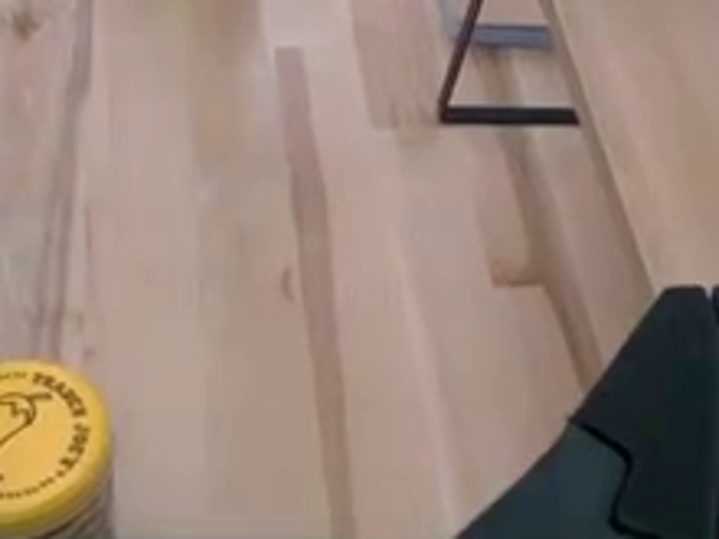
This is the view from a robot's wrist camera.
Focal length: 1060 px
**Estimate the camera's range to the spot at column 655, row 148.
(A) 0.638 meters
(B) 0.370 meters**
(B) 0.370 meters

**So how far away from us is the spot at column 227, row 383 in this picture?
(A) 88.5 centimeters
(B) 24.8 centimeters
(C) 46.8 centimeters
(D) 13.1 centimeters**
(C) 46.8 centimeters

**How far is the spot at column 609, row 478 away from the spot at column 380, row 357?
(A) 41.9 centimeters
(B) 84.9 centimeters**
(A) 41.9 centimeters

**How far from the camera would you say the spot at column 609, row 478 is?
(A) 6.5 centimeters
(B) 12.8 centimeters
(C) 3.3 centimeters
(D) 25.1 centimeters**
(A) 6.5 centimeters

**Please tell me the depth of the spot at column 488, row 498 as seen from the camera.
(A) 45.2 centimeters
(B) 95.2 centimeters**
(A) 45.2 centimeters

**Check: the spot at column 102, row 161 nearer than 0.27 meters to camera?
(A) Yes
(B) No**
(B) No

